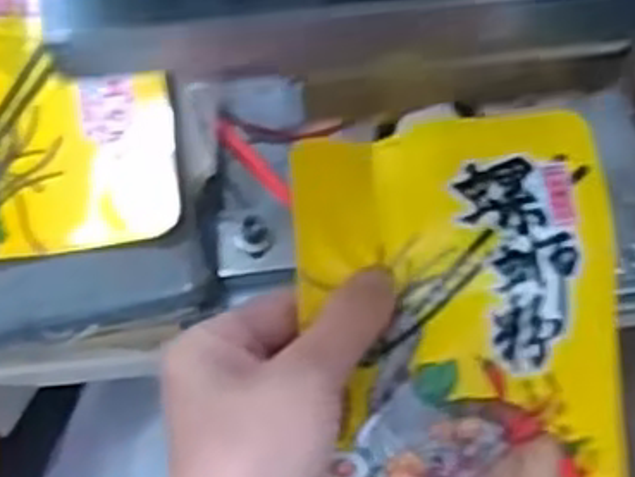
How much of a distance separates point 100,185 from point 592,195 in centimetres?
18.3

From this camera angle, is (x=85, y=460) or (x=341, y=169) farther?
(x=85, y=460)

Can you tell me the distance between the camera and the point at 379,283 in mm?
382

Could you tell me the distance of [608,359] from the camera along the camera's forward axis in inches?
15.31

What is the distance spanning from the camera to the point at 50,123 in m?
0.43

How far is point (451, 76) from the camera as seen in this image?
353mm

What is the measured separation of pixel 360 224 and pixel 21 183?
0.13m

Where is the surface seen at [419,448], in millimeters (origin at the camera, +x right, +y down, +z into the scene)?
(34, 70, 362)

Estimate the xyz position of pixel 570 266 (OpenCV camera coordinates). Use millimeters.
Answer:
(88, 10, 384)

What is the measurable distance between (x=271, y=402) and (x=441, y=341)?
69 millimetres

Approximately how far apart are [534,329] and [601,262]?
0.04 meters

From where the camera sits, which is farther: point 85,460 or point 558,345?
point 85,460

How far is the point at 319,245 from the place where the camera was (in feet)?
1.27

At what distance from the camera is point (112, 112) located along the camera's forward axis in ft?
1.41

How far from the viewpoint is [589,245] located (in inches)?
15.21

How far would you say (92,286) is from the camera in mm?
411

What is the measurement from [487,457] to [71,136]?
200 millimetres

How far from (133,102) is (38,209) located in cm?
5.6

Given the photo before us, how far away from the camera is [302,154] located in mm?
395

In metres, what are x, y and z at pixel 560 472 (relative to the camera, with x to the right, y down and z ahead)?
(0.084, 0.081, 0.381)
